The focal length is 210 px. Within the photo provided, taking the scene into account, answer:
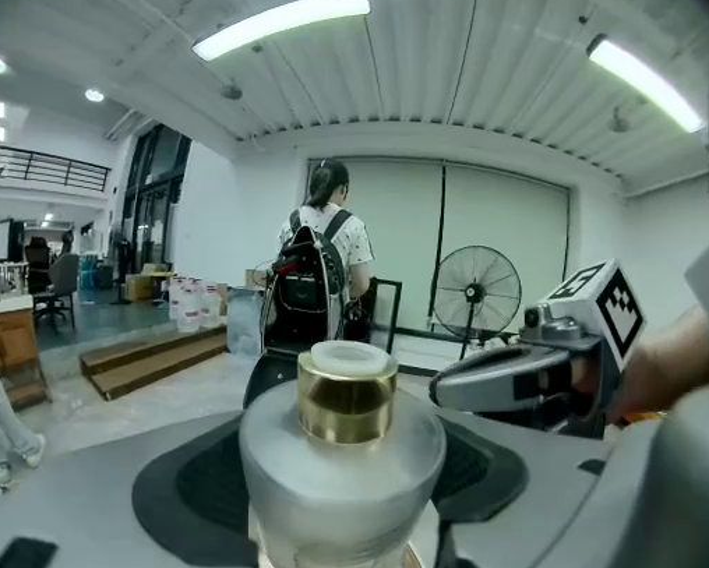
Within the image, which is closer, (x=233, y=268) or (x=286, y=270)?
(x=286, y=270)

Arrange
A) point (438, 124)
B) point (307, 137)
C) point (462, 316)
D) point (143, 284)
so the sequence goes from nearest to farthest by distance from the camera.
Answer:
point (462, 316) < point (438, 124) < point (307, 137) < point (143, 284)

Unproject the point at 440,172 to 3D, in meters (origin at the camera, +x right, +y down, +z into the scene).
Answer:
(1.057, -1.379, 2.398)

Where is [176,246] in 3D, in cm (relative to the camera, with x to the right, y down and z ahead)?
(-316.2, -75.6, 305.2)

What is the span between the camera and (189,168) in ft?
9.701

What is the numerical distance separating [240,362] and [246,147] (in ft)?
9.758

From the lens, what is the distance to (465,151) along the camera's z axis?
2128 mm

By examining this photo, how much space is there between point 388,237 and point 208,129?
9.079 feet

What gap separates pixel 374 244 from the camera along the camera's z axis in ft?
8.467

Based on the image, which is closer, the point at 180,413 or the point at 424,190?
the point at 180,413

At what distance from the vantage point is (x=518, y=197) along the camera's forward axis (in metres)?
2.232

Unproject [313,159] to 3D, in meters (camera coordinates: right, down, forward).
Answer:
(-0.541, -1.730, 2.696)

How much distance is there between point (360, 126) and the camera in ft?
7.463

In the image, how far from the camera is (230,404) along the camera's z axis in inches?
51.83

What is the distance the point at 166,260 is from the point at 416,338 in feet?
16.523

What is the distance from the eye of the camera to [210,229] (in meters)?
2.875

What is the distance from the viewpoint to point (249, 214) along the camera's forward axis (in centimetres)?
271.7

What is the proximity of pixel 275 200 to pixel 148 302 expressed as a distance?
9.530 ft

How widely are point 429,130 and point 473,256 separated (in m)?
1.599

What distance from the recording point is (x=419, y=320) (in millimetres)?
2507

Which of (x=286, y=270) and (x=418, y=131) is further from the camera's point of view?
(x=418, y=131)

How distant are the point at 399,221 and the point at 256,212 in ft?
6.289

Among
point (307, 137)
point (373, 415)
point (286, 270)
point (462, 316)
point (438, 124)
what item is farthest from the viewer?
point (307, 137)
